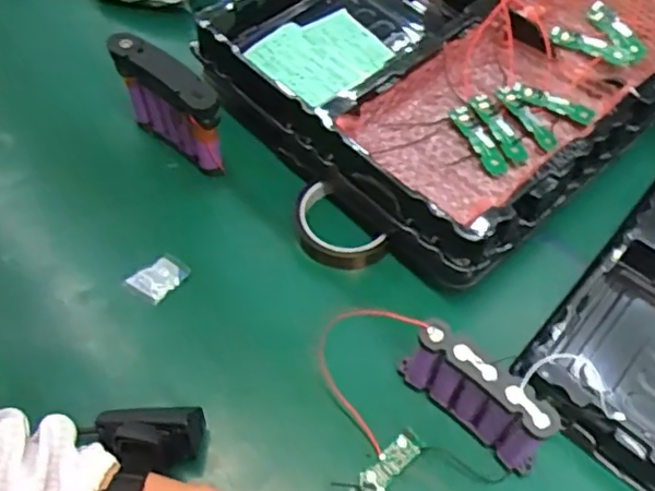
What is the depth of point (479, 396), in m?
0.473
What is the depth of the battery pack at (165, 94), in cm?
61.3
